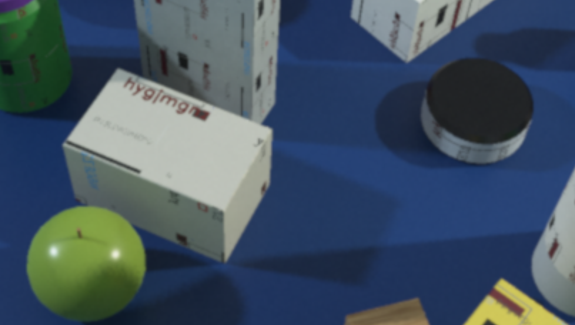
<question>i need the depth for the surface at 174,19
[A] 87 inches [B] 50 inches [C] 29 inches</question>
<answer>[C] 29 inches</answer>
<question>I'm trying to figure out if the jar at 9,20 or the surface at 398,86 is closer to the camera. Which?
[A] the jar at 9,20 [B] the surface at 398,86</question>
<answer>[A] the jar at 9,20</answer>
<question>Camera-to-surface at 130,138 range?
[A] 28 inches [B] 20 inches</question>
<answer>[A] 28 inches</answer>
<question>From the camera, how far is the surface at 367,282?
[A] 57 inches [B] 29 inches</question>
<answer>[B] 29 inches</answer>
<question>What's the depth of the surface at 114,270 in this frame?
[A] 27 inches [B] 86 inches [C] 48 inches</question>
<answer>[A] 27 inches</answer>
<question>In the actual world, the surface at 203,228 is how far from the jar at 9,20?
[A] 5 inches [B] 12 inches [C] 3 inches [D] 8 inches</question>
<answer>[D] 8 inches</answer>
